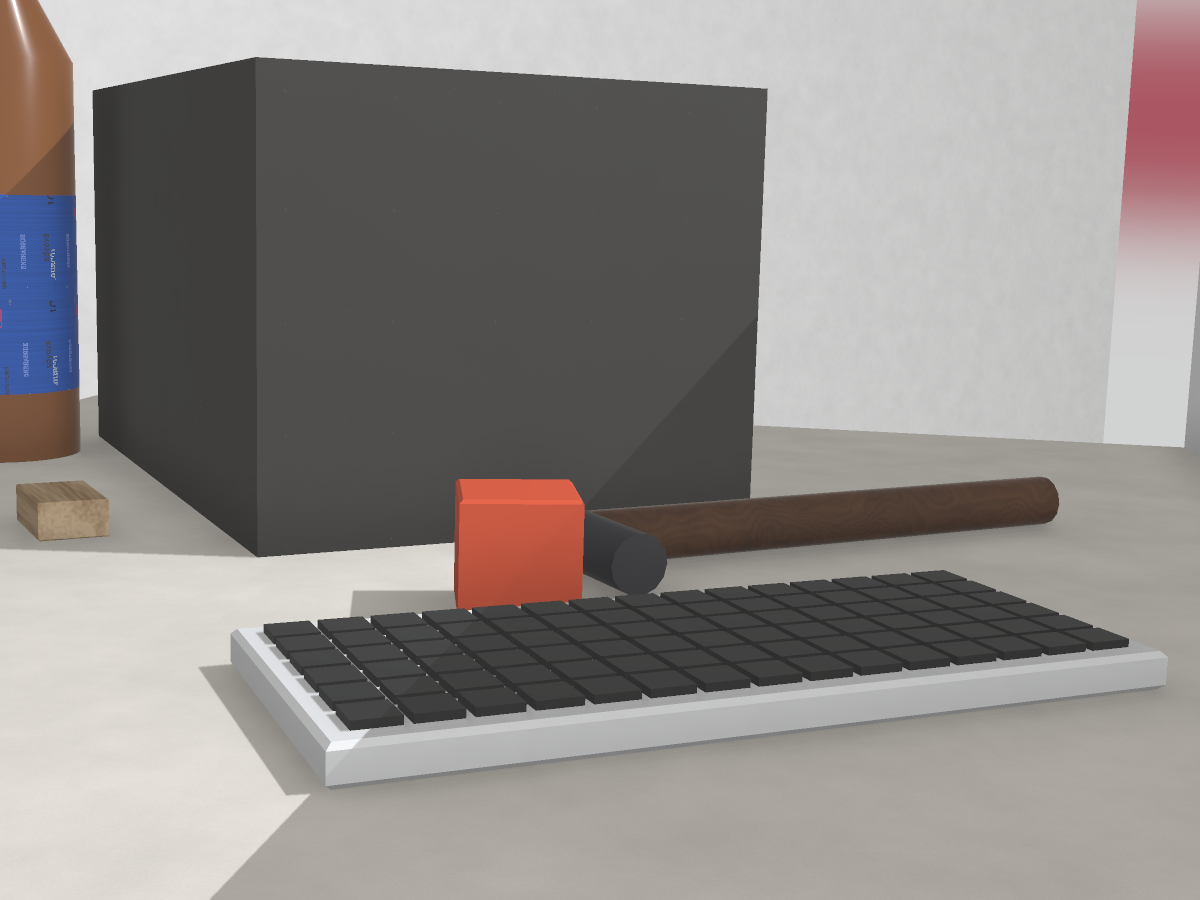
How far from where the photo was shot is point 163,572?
71.8cm

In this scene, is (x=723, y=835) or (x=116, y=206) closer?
(x=723, y=835)

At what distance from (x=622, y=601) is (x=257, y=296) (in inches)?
9.04

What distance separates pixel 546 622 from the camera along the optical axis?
1.938 ft

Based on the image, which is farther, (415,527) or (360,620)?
(415,527)

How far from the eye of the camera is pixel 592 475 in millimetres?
822

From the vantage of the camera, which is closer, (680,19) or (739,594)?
(739,594)

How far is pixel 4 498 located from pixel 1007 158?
493.5 centimetres

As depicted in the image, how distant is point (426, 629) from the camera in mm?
574

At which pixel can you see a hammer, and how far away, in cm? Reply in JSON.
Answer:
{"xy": [799, 523], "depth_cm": 78.8}

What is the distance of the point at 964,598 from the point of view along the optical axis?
0.641 meters

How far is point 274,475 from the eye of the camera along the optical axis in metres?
0.749

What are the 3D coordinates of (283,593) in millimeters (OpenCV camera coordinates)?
(-130, 59, 687)

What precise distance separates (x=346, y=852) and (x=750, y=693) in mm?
150

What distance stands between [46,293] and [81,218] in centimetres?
287.4

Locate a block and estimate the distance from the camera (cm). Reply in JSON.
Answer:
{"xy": [62, 510], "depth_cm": 77.3}

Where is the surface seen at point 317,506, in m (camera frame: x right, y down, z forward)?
(-0.129, 0.026, 0.760)

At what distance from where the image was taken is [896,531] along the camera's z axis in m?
0.820

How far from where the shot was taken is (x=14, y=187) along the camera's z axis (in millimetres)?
954
